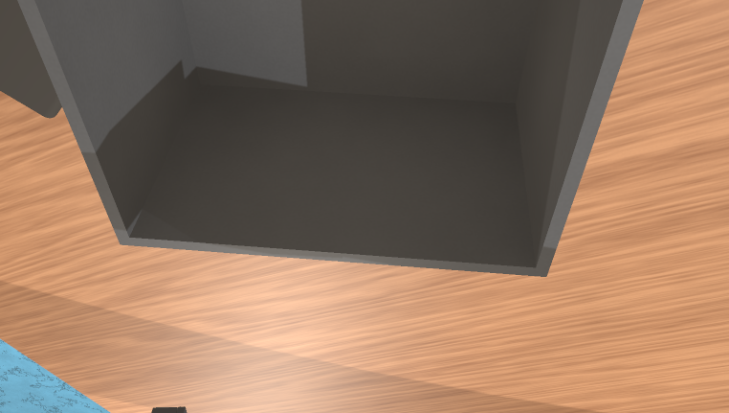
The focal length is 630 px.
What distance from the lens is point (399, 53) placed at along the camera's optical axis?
7.29 inches

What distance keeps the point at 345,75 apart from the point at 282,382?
8.10 inches

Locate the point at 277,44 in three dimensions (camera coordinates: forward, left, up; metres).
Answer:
(0.187, 0.026, 0.048)

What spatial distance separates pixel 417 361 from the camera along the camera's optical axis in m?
0.31

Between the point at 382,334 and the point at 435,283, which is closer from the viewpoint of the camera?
the point at 435,283

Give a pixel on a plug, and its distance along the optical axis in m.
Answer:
[4,47], 0.181 m

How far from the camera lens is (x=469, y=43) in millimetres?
181

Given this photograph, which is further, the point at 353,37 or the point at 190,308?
the point at 190,308

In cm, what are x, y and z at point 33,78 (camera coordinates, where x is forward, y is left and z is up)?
(18.8, 9.9, 3.8)

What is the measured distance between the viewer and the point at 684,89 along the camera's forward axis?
18.9cm

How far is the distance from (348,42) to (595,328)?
0.578 ft

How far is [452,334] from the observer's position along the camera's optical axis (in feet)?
0.96

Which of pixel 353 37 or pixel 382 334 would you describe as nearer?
pixel 353 37

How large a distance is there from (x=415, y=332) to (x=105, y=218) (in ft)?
0.48

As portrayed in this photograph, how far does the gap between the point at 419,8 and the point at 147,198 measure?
0.294 feet

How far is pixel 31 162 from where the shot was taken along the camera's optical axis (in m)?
0.24

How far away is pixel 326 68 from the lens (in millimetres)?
191

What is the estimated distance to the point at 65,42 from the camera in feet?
0.40
